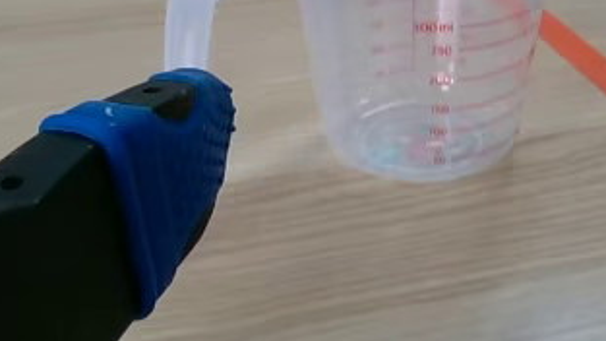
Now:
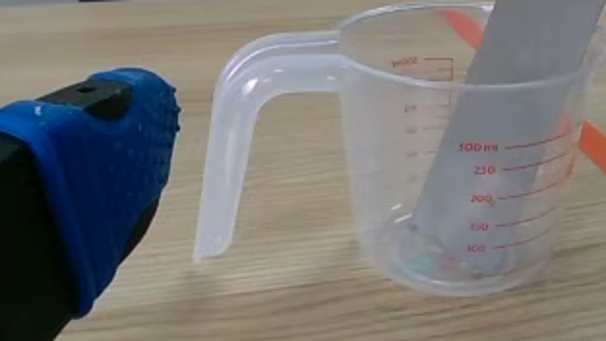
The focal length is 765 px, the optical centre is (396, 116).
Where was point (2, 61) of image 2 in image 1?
out of view
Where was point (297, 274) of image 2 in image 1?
[265, 168]
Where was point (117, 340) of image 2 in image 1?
hidden
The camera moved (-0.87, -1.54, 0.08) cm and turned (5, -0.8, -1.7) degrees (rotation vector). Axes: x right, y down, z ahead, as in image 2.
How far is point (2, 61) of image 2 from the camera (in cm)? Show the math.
In image 1: out of view, so can't triangulate
Estimated depth ~ 47.7 cm
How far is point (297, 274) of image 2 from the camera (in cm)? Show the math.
In image 1: (265, 168)
Lens distortion: small
With the camera's turn undone = (265, 168) rotated by (-5, 0.8, 1.7) degrees = (272, 232)
Parallax in y = 232 - 274 = -42 px
Pixels from centre = 232 - 116 = 116 px
Depth = (focal length * move down - pixels from centre * move ahead) / parallax = (765 * (-1.54) - 116 * 0.08) / (-42) = (-1178.1 - 9.28) / (-42) = -1187.38 / (-42) = 28.3 cm
